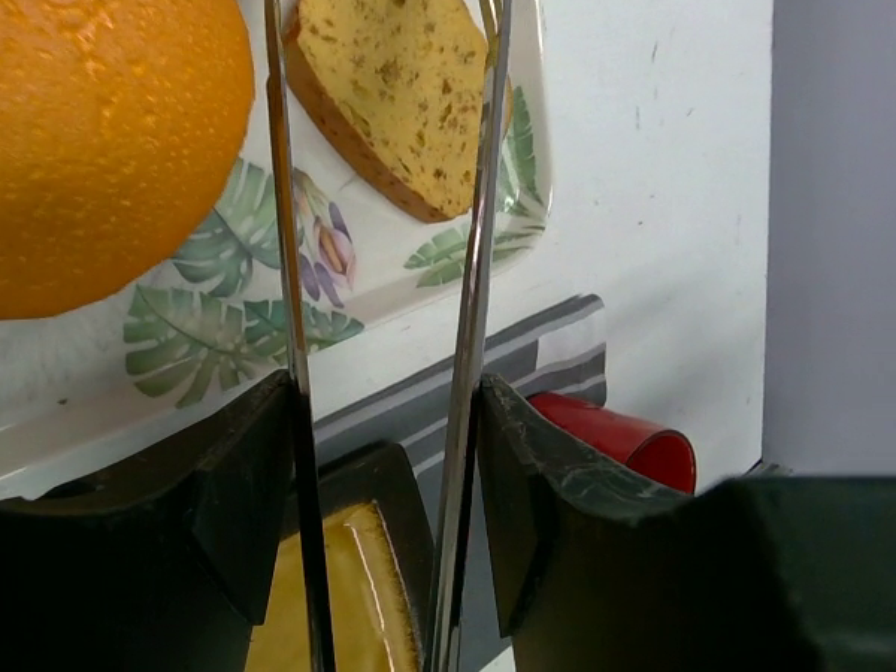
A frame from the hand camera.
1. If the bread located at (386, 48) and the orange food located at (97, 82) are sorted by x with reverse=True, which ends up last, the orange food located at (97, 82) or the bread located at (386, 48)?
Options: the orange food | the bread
the orange food
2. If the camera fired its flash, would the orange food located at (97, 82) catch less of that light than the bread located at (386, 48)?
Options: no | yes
no
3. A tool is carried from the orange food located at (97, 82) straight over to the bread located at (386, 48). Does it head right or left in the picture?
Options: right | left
right
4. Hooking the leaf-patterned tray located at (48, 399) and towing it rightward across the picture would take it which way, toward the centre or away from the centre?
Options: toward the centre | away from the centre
toward the centre
